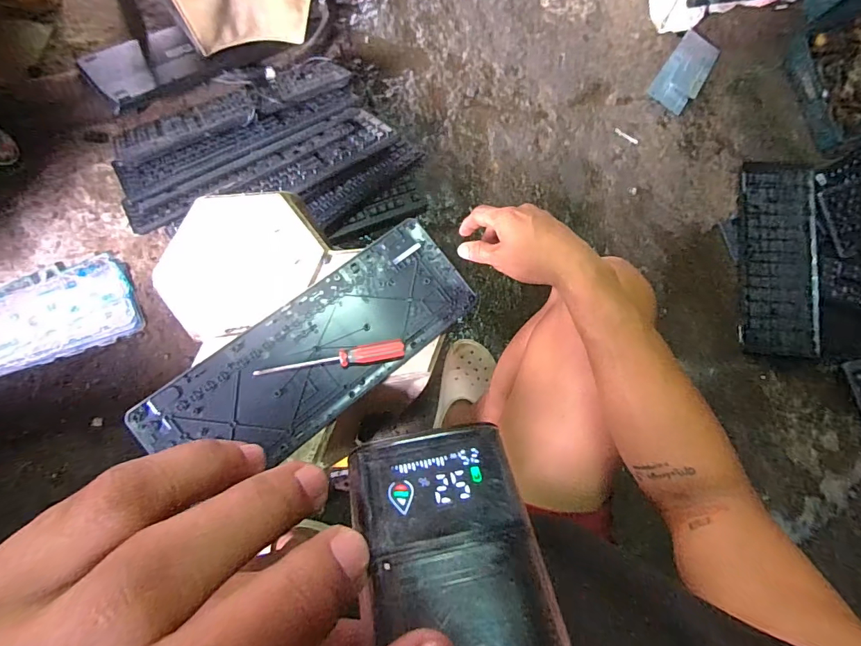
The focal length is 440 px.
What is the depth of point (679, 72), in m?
1.055
